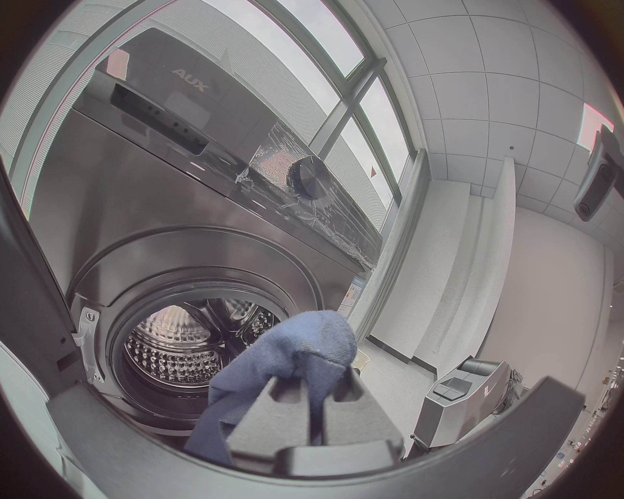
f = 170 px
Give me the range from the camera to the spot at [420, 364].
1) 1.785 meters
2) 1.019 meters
1
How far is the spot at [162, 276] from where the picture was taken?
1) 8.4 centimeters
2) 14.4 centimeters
2
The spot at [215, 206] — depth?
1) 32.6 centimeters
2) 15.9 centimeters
2
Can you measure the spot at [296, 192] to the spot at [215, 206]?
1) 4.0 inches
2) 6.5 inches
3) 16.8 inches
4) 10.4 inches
1
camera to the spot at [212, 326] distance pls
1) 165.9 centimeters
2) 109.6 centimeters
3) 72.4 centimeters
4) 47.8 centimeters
4
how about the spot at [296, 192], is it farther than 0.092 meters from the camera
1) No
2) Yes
2
